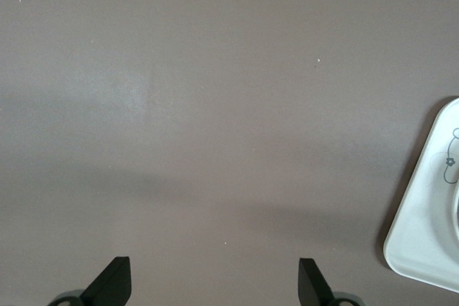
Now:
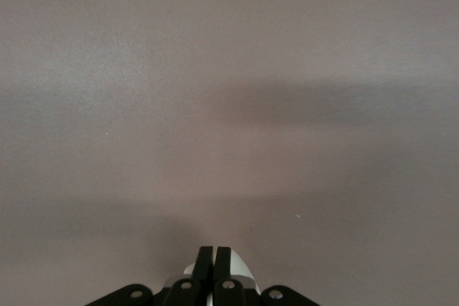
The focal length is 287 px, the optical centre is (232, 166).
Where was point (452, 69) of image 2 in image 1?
[337, 163]
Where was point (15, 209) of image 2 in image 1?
[42, 204]
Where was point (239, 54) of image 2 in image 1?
[199, 132]
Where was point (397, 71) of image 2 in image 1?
[300, 159]
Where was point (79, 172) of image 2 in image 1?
[87, 188]
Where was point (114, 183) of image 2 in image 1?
[108, 198]
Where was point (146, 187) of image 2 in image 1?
[127, 205]
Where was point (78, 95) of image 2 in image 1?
[97, 141]
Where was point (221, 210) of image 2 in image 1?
[173, 229]
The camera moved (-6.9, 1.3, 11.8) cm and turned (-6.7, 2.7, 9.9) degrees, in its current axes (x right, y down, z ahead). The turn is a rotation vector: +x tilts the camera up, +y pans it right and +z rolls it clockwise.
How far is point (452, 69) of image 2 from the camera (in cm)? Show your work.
In image 1: (337, 163)
Lens distortion: small
With the camera's turn undone = (337, 163) rotated by (6.7, -2.7, -9.9) degrees = (318, 113)
Parallax in x = 318 − 452 = -134 px
Pixels from centre = 318 − 232 = 86 px
Depth = (focal length × move right − pixels from centre × move ahead) ÷ parallax = (287 × (-6.9) − 86 × 11.8) ÷ (-134) = (-1980.3 − 1014.8) ÷ (-134) = -2995.1 ÷ (-134) = 22.4 cm
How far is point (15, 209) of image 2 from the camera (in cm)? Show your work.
In image 1: (42, 204)
Lens distortion: small
With the camera's turn undone = (42, 204) rotated by (6.7, -2.7, -9.9) degrees = (32, 205)
Parallax in x = 32 − 15 = 17 px
Pixels from centre = 32 − 232 = -200 px
Depth = (focal length × move right − pixels from centre × move ahead) ÷ parallax = (287 × (-6.9) − (-200) × 11.8) ÷ 17 = (-1980.3 − (-2360)) ÷ 17 = 379.7 ÷ 17 = 22.3 cm
